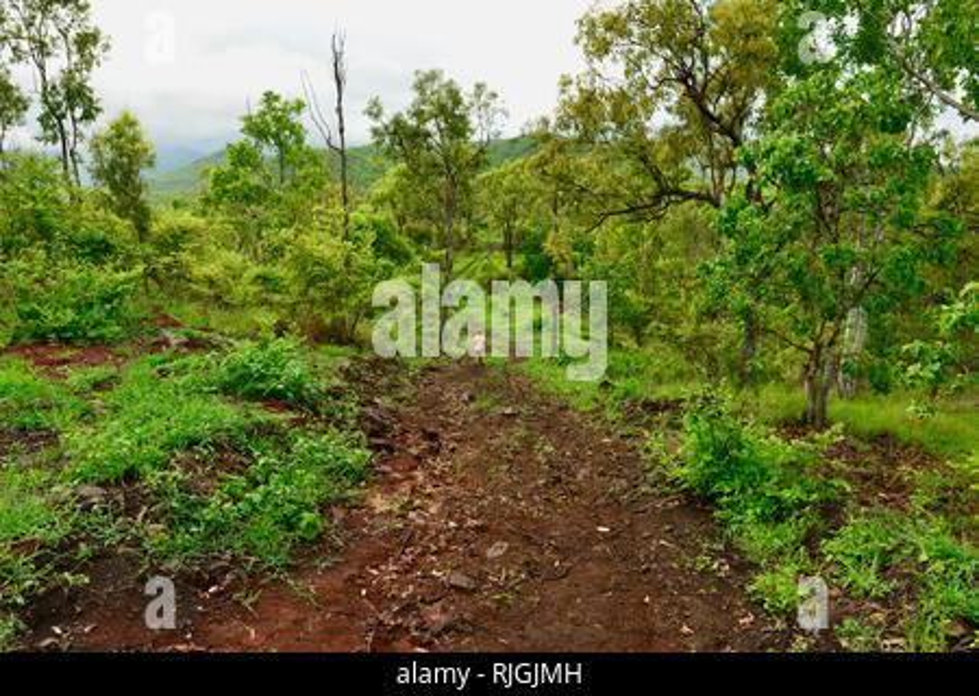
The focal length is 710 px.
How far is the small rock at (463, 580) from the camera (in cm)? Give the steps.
Endpoints: (447, 575), (477, 586)
Actual size ≈ 30.1 cm
Size in the image = √((477 − 447)² + (586 − 575)²) = 32 px
Depth = focal length × actual size ÷ size in the image = 710 × 30.1 ÷ 32 = 667.8 cm
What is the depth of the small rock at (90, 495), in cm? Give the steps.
Endpoints: (74, 493), (107, 493)
Actual size ≈ 31.6 cm
Size in the image = 107 − 74 = 33 px
Depth = focal length × actual size ÷ size in the image = 710 × 31.6 ÷ 33 = 679.9 cm
